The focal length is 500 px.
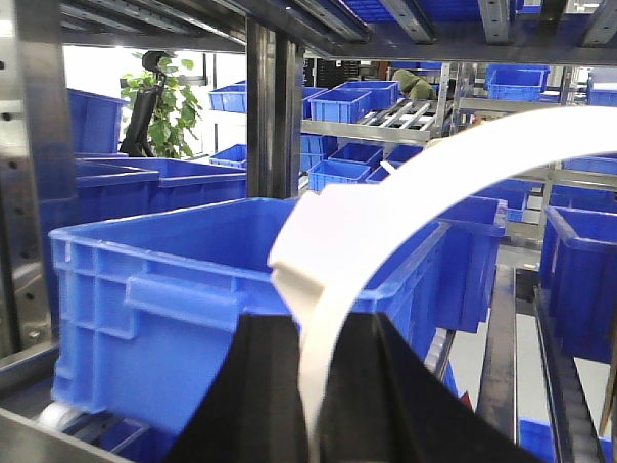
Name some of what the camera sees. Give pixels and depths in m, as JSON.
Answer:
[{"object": "PVC pipe", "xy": [393, 214], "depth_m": 0.098}]

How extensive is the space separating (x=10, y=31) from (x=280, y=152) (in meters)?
0.612

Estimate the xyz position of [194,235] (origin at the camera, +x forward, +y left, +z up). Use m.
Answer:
(0.677, 0.153, -0.006)

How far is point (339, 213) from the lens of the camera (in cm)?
10.0

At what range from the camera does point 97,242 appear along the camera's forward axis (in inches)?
16.70

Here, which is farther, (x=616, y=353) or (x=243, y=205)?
(x=243, y=205)

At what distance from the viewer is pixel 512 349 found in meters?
0.686

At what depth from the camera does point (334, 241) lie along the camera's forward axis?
9.8 centimetres

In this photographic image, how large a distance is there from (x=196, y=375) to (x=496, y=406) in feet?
1.095

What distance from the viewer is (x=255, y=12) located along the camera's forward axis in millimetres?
818

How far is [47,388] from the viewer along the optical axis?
515mm

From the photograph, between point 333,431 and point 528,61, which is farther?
point 528,61

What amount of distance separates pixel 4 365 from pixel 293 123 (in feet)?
2.314

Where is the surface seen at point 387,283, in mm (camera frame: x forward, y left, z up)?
(398, -63, -41)

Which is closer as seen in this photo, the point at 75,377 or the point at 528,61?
the point at 75,377

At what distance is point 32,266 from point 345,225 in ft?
1.727

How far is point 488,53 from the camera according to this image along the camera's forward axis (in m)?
0.969

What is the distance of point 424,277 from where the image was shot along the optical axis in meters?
0.566
